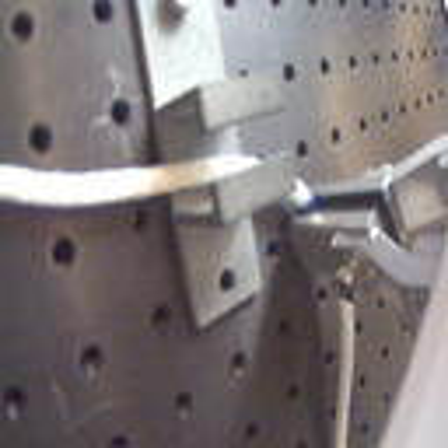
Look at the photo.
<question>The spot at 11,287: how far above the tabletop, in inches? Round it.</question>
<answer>0 inches</answer>
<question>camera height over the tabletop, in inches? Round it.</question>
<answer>4 inches</answer>
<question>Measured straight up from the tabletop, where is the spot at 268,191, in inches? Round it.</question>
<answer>1 inch</answer>
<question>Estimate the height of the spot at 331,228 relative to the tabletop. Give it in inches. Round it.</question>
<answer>1 inch</answer>
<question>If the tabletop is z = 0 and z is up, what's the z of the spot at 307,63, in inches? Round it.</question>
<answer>0 inches</answer>
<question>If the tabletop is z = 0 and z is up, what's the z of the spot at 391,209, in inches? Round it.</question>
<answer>2 inches</answer>
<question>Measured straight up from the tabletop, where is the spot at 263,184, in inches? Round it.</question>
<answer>1 inch</answer>
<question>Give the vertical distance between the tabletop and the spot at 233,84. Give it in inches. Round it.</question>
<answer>1 inch</answer>
